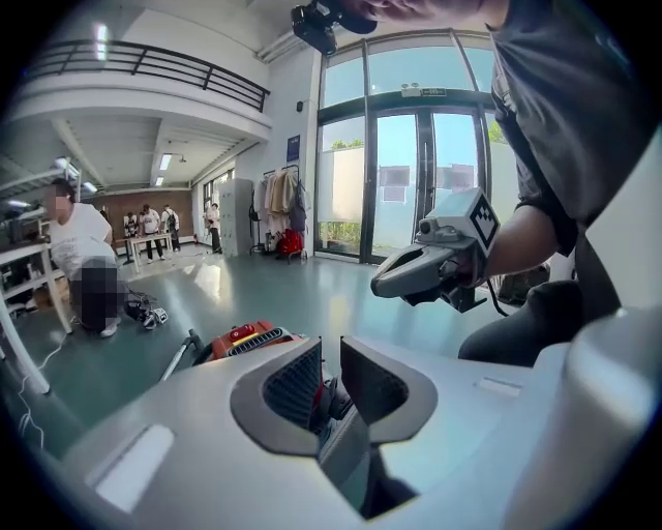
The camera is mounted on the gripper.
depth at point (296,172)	2.16 m
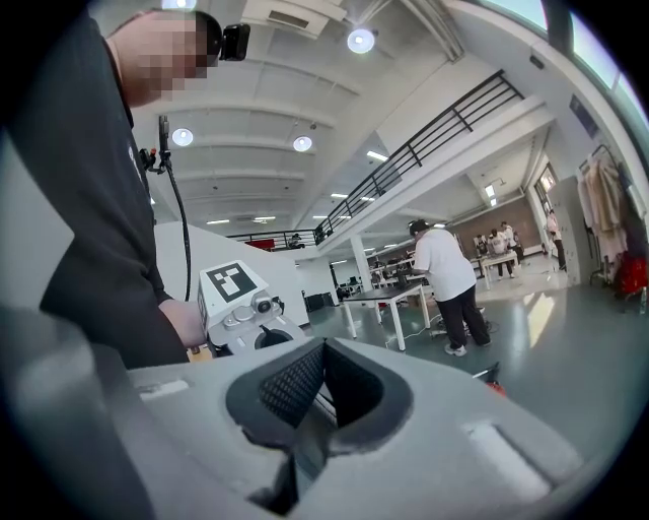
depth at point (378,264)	4.24 m
